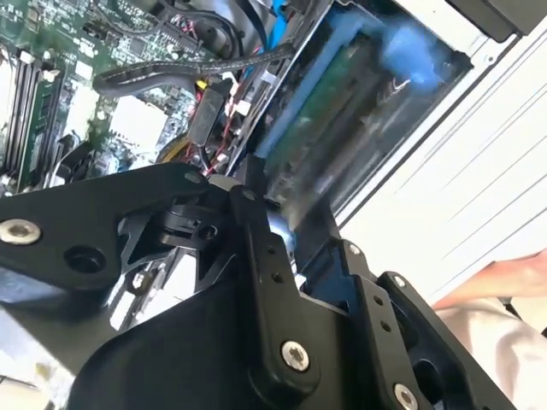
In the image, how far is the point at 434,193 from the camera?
370 mm

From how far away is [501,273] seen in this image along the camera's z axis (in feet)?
1.82

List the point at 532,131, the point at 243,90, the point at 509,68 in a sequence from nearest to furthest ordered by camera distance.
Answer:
the point at 243,90 < the point at 509,68 < the point at 532,131

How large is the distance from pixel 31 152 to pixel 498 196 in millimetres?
494

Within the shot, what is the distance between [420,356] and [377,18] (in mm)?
146

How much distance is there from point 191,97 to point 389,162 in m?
0.21

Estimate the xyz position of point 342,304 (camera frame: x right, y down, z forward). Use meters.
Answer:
(0.021, 0.030, 0.100)

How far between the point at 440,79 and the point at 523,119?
0.22m

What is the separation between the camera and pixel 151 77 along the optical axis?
0.14 m

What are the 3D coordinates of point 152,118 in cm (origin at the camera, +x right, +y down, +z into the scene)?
(-11.6, -8.3, 32.8)

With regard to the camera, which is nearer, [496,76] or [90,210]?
[90,210]

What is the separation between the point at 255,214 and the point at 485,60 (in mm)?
127

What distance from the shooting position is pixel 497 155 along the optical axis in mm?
338

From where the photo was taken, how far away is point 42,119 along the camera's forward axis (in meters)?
0.32

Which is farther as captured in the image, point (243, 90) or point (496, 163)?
point (496, 163)

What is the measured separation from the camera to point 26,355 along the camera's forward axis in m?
0.06

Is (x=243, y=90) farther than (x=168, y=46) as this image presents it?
No

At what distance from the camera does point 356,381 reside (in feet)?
0.24

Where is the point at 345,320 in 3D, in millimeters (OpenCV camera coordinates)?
(19, 31, 89)

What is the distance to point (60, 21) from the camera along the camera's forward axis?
0.29 metres

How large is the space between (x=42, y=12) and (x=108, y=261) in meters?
0.32

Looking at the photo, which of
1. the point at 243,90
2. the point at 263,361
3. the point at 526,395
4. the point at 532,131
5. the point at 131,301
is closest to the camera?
the point at 263,361

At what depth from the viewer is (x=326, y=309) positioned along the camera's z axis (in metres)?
0.09
